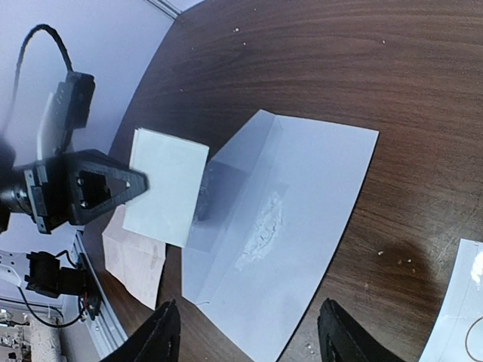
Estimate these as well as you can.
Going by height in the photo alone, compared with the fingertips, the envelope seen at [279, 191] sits higher.
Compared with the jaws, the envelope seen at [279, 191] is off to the right.
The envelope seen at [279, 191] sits 23 centimeters from the camera.
